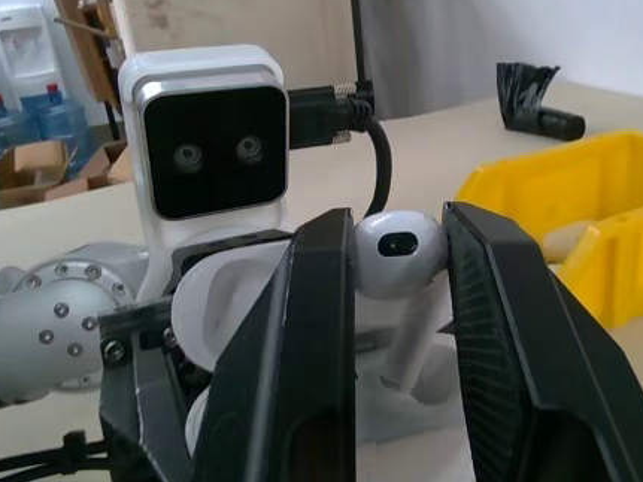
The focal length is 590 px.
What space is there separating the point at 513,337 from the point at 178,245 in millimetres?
144

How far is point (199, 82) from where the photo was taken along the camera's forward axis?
0.170 m

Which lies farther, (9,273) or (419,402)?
(9,273)

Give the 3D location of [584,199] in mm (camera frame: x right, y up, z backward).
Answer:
(214, 34, -467)

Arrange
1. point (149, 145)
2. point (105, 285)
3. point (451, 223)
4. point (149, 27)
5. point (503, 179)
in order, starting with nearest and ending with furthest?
point (451, 223) < point (149, 145) < point (105, 285) < point (503, 179) < point (149, 27)

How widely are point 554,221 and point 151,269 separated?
35.5 centimetres

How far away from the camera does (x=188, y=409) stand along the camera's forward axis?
0.458 feet

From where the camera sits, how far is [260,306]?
72mm

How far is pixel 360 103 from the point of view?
210 mm

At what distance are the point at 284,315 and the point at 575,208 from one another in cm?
45.1

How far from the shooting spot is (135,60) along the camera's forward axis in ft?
0.580

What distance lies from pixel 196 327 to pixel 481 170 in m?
0.330

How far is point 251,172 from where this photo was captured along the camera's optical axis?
19.0 cm

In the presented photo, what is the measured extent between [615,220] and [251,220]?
233 millimetres

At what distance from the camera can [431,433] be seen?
0.372ft

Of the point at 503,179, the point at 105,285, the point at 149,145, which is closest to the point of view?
the point at 149,145

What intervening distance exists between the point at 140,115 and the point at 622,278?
297 mm

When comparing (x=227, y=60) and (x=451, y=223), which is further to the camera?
(x=227, y=60)

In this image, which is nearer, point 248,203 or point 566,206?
point 248,203

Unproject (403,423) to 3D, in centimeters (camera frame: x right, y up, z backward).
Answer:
(1.5, -3.4, -11.3)

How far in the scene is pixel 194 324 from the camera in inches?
4.95

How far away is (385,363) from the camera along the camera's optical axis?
0.365 ft

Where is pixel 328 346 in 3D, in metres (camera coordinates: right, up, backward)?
(0.001, -0.011, -0.064)
